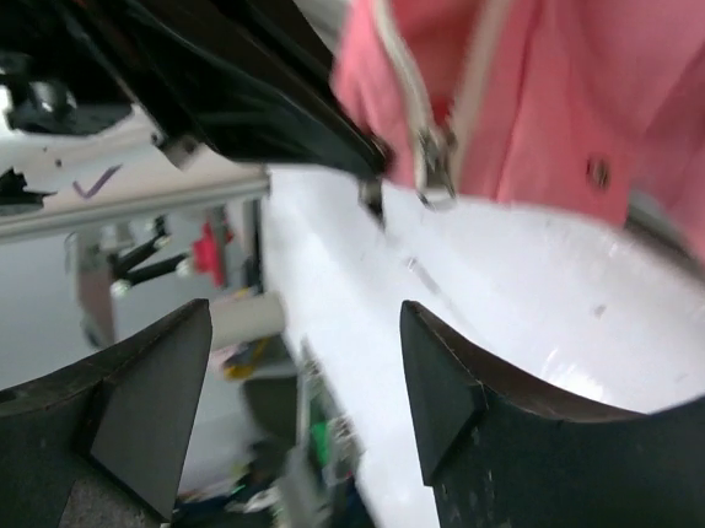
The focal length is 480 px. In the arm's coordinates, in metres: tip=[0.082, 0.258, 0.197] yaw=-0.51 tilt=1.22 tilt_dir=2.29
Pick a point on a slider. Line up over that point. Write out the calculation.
Slider: pixel (434, 171)
Going straight down, the gripper lands at: (701, 216)
Error right in the picture ≈ -0.007 m
Error up in the picture ≈ 0.037 m
Picture right, in the arm's axes = (cos(yaw), sin(yaw)) = (cos(-0.51), sin(-0.51)) = (0.873, -0.488)
Picture up, in the arm's axes = (-sin(yaw), cos(yaw)) = (0.488, 0.873)
Move = error right * picture right + error up * picture up = -0.007 * (0.873, -0.488) + 0.037 * (0.488, 0.873) = (0.012, 0.036) m
Target = tip + move = (0.082, 0.258) + (0.012, 0.036) = (0.094, 0.294) m
Distance to move = sqrt(0.012^2 + 0.036^2) = 0.038 m
Lined up already (within 0.02 m)? 0.038 >= 0.02, so no
